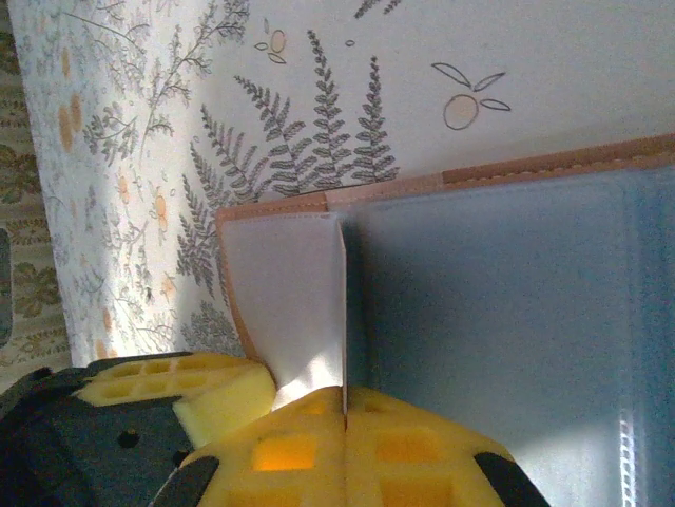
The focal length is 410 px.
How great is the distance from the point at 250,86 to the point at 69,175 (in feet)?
0.956

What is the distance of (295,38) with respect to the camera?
129 millimetres

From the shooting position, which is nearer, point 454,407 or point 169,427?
point 454,407

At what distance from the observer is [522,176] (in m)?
0.085

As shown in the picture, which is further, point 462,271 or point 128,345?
point 128,345

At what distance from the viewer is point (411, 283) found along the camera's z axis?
10.7cm

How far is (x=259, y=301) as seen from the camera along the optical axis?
0.154 m

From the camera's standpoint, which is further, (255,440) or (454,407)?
(454,407)

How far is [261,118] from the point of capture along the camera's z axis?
0.484 feet

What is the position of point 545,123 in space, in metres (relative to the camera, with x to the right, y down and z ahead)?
(0.041, -0.026, 0.082)

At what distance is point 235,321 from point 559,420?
122 mm

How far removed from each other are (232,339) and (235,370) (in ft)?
0.123

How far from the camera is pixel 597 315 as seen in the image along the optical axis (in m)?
0.076

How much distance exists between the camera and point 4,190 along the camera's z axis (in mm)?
484

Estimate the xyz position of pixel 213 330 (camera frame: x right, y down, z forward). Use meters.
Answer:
(-0.062, 0.037, 0.201)

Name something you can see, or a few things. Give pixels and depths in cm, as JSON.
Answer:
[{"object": "sleeve", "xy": [285, 285], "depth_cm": 14.3}]

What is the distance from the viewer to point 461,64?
0.092m

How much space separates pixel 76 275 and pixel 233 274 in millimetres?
311
